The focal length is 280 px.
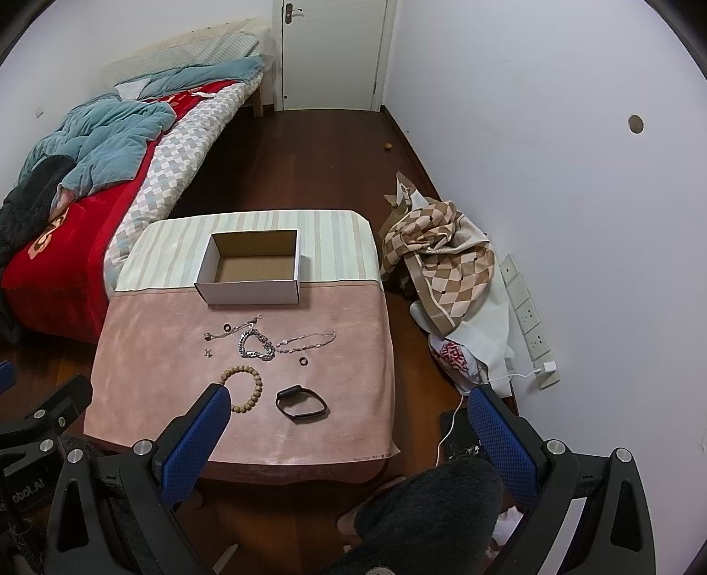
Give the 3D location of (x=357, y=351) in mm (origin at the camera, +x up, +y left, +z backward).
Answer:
(-107, -6, -465)

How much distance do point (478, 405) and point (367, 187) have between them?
1512 millimetres

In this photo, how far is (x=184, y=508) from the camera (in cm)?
54.8

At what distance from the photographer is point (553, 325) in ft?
2.13

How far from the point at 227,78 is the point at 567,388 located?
2.26m

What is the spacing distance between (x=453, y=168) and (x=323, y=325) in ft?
3.52

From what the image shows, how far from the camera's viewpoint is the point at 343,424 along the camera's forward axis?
391 millimetres

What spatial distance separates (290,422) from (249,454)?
83 millimetres

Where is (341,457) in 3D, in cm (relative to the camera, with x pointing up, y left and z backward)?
(-24.7, 1.8, -36.0)

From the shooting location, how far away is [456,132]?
1095mm

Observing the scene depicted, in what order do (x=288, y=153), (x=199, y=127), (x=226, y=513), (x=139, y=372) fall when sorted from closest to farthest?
(x=139, y=372) → (x=226, y=513) → (x=199, y=127) → (x=288, y=153)

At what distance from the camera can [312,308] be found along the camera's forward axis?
504 millimetres

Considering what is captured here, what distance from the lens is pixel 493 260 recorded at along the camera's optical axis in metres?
0.83

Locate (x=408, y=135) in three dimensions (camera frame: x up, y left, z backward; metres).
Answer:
(1.043, -0.380, -1.718)

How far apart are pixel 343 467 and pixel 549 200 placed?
81.6 cm

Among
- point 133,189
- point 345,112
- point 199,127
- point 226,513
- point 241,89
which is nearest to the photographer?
point 226,513

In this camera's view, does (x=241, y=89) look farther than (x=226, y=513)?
Yes

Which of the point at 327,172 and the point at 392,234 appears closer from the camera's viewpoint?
the point at 392,234

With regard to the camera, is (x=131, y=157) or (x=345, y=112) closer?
(x=131, y=157)

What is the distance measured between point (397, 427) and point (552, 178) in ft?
2.88

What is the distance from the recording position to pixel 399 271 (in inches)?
39.86

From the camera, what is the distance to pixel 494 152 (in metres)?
0.85

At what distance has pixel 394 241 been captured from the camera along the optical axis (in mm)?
925
